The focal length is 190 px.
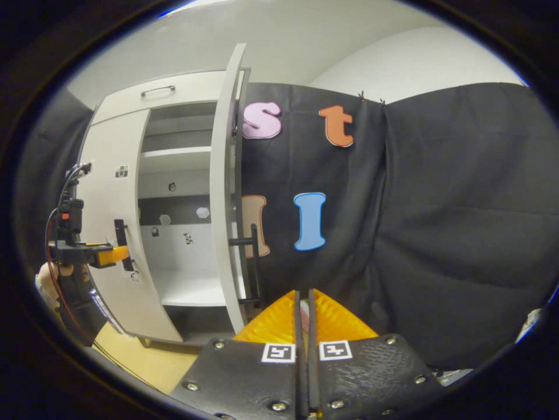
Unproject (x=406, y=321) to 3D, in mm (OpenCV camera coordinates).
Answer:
(577, 595, 568)

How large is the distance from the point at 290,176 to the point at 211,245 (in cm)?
46.4

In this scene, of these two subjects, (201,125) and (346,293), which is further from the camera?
(346,293)

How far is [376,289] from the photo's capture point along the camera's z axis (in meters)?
0.832

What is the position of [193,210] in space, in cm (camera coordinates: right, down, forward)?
(-33.5, 0.2, 67.0)

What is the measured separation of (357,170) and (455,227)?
20.13 inches

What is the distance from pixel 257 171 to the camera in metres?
0.774

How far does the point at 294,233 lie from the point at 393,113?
0.821 metres

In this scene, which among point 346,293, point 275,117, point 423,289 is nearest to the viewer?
point 423,289

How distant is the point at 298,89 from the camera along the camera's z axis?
732mm

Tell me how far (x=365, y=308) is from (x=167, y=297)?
3.464 ft

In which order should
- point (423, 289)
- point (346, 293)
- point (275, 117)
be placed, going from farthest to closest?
1. point (346, 293)
2. point (275, 117)
3. point (423, 289)

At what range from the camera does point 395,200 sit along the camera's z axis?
71.0 centimetres

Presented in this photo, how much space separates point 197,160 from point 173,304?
0.516m

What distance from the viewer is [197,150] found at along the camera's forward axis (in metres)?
0.456

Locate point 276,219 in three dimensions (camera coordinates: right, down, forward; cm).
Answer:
(-1.4, 4.5, 82.0)

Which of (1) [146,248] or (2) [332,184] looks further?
(2) [332,184]

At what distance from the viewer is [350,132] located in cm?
75.6

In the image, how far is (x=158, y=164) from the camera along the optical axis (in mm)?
513

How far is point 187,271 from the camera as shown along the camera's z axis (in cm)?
66.7

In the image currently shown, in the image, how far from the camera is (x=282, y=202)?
31.87 inches

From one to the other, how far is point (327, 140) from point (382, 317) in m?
1.098

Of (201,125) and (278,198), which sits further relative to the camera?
(278,198)
